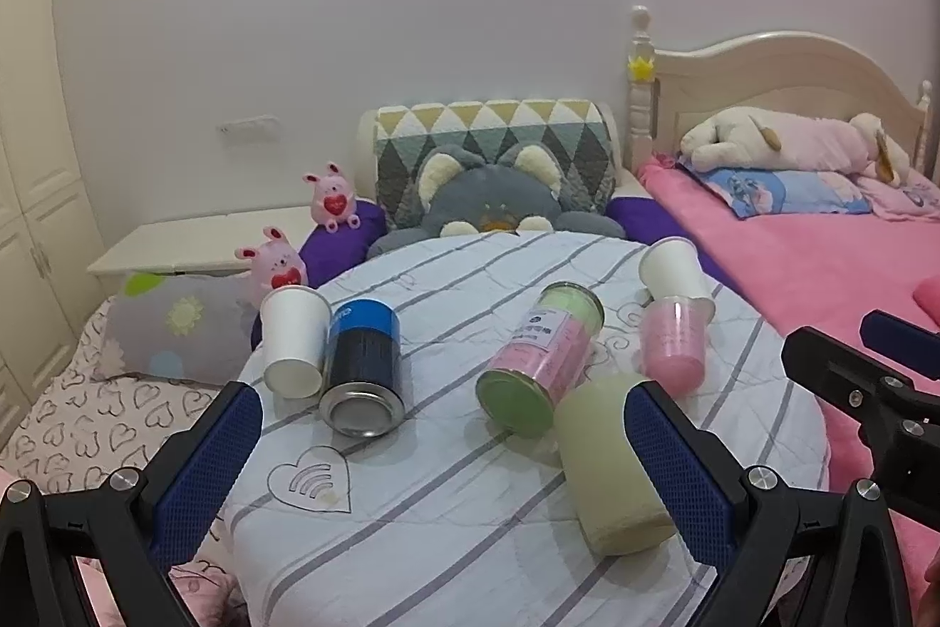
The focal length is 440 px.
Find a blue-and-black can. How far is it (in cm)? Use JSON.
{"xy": [360, 405], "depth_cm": 30.9}
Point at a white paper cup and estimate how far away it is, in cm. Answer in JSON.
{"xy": [293, 315], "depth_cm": 38.3}
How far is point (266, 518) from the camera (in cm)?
25.6
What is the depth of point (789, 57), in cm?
104.1
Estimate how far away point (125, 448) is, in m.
0.777
